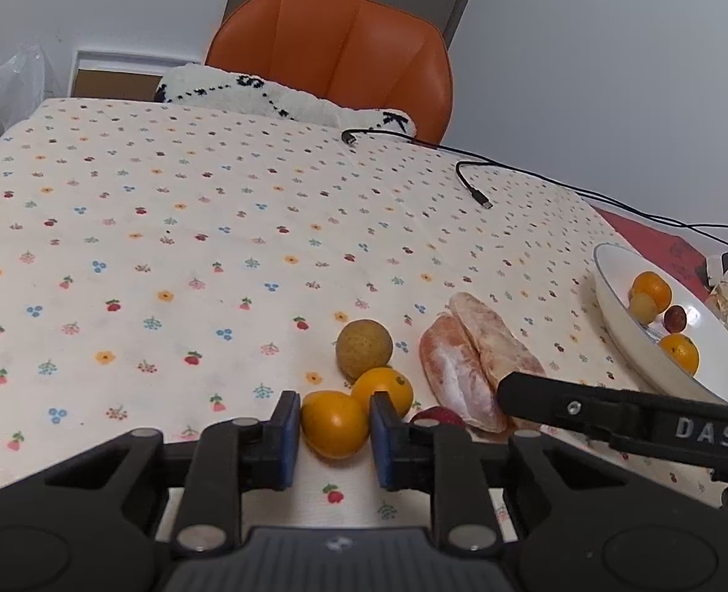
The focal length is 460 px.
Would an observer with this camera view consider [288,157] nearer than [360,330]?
No

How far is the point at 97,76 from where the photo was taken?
119.9 cm

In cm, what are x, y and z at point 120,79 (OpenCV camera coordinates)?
(-78.9, -71.0, 124.0)

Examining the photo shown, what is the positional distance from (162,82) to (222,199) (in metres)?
0.576

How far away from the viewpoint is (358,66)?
0.845 metres

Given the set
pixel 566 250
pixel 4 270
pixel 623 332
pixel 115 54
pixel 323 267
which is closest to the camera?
pixel 4 270

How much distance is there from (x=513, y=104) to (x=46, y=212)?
1.474 meters

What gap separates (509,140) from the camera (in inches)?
55.55

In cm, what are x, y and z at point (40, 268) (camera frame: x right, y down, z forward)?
(-15.5, -1.3, 18.3)

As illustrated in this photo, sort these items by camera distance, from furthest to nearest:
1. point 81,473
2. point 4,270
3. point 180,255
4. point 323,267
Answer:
point 323,267 → point 180,255 → point 4,270 → point 81,473

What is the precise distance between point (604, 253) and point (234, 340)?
12.93 inches

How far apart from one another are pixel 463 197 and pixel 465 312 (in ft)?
0.781

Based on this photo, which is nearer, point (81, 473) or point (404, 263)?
point (81, 473)

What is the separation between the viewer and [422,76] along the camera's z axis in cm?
81.7

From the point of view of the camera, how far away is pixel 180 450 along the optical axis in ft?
0.316

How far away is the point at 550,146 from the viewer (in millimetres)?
1261

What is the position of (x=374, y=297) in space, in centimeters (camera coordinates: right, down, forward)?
(0.6, 0.1, 26.2)

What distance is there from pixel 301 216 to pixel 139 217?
0.357 feet

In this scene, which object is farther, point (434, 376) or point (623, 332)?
point (623, 332)

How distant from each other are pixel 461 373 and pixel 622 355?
0.631 feet

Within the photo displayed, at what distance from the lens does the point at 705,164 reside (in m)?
0.825

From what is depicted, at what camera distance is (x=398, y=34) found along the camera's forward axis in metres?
0.819

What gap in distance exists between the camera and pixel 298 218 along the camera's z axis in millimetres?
304
